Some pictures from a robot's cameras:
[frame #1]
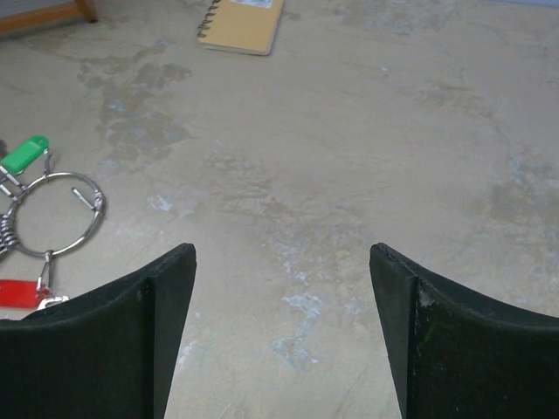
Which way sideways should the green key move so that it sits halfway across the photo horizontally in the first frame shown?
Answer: Right.
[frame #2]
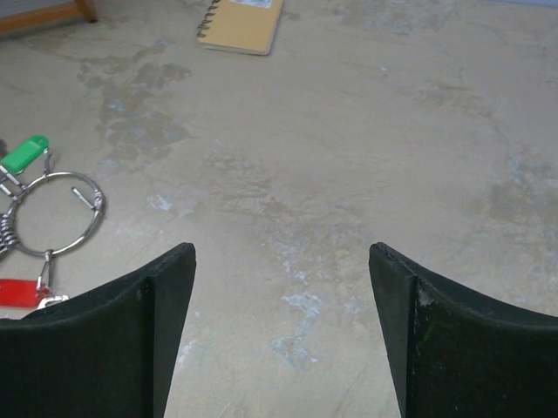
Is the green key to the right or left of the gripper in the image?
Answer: Left.
